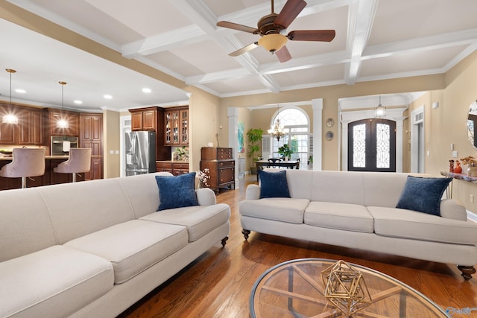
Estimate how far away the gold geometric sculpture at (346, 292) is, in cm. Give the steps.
Endpoints: (329, 266), (360, 309)
True size ≈ 27.6 cm
Size in the image = √((360 - 329)² + (309 - 266)²) = 53 px
Focal length ≈ 220 px
Distance = focal length · true size / size in the image = 220 · 27.6 / 53 = 114.6 cm
